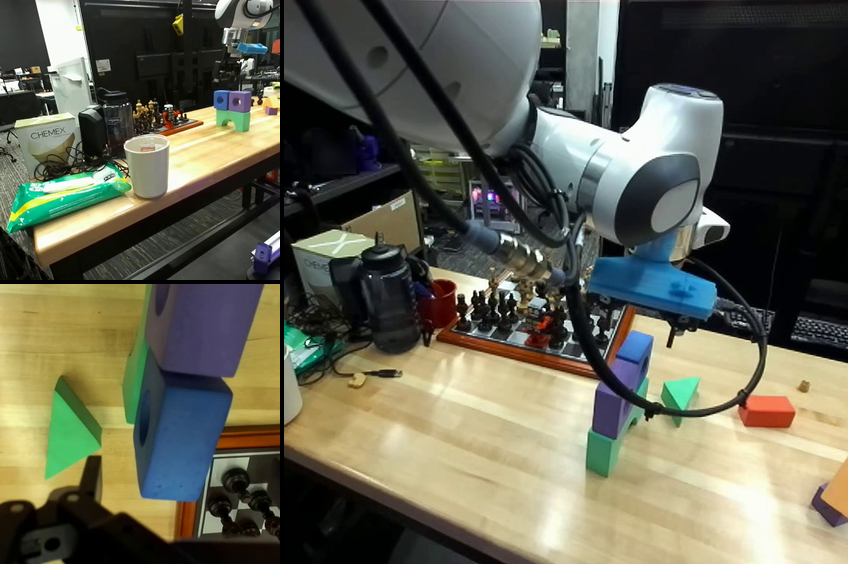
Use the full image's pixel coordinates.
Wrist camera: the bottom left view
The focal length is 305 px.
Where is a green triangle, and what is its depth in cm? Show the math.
Pixel: (69, 438)
Opposite edges: (49, 427), (102, 432)
Size in the image = √((102 − 49)² + (432 − 427)²) = 53 px
True size ≈ 5.5 cm
Depth = focal length × true size / size in the image = 305 × 5.5 / 53 = 31.7 cm
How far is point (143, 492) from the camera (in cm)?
18.3
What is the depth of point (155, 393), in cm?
17.0
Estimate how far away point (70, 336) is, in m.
0.281
